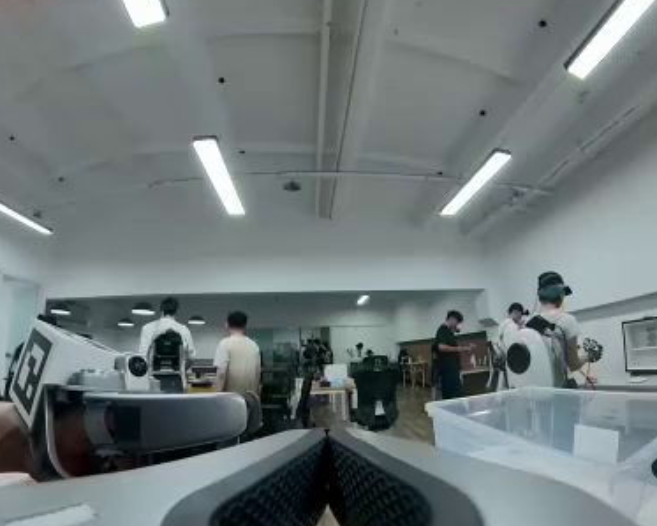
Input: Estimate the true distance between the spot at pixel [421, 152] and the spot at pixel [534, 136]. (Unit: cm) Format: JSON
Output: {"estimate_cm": 126.7}
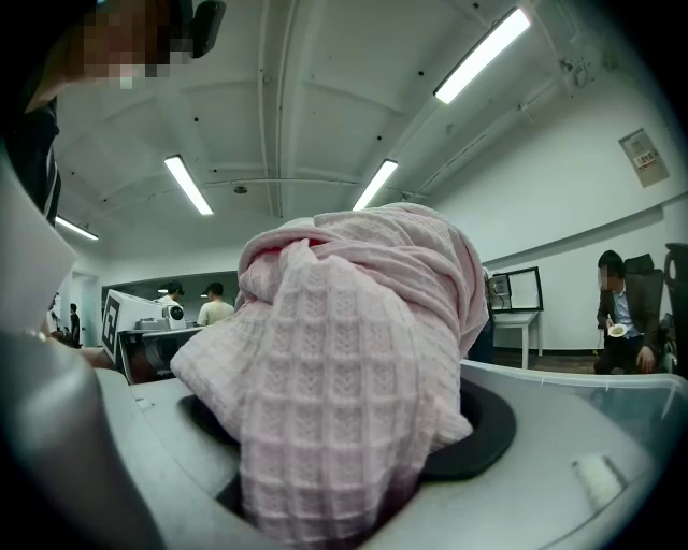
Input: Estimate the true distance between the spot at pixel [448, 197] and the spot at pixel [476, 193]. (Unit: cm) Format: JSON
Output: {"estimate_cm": 54.6}
